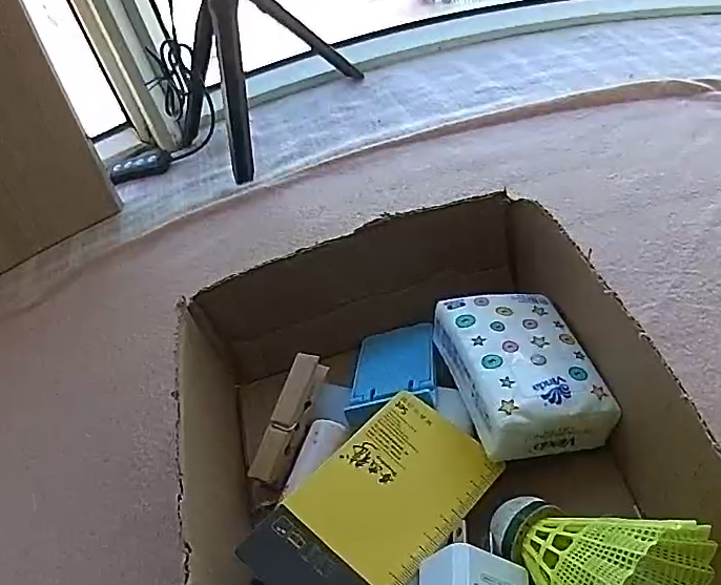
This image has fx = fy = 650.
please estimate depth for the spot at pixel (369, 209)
429 millimetres
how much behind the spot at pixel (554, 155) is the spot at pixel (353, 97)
155 millimetres
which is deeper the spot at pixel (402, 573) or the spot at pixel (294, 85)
the spot at pixel (294, 85)
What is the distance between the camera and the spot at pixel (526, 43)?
621 millimetres
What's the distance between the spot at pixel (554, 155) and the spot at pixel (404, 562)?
322 millimetres
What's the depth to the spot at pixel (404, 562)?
203 millimetres
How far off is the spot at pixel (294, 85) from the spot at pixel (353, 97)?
75 millimetres
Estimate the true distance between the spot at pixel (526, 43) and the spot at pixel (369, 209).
326 millimetres
